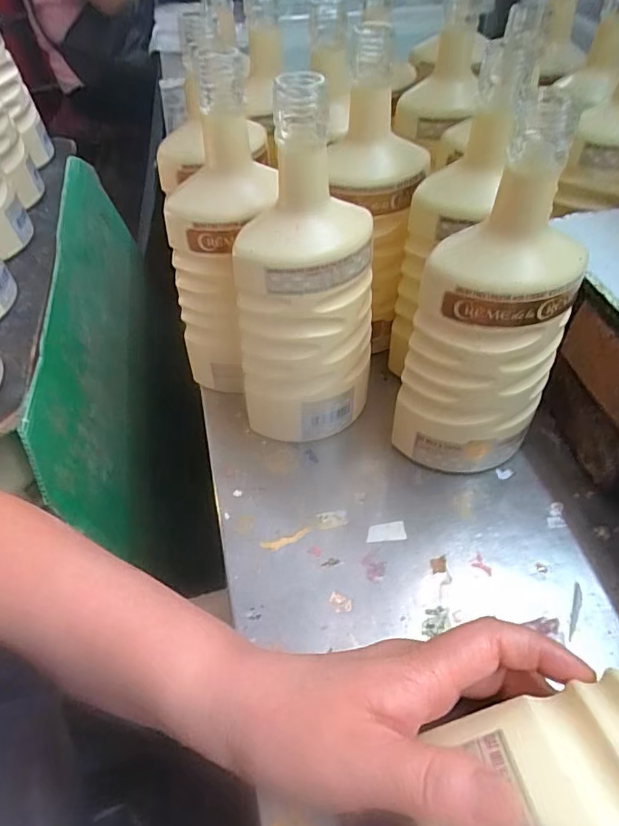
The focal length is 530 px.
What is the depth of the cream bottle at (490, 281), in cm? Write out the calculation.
Edge pixels: (560, 91), (429, 469)
Actual size ~ 25.8 cm
Size in the image = sqrt((560 - 429)**2 + (469 - 91)**2) = 400 px
Distance from the camera = focal length * actual size / size in the image = 530 * 25.8 / 400 = 34.2 cm
